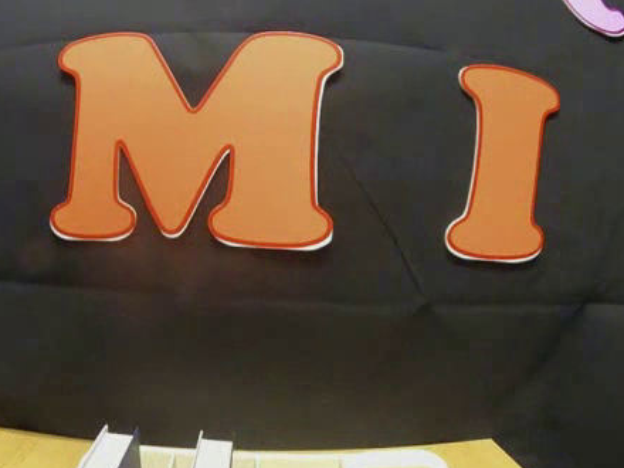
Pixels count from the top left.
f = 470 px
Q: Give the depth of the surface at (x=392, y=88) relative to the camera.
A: 56.2 cm
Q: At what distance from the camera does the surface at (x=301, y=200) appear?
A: 55.9 cm
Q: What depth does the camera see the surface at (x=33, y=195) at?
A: 53.2 cm
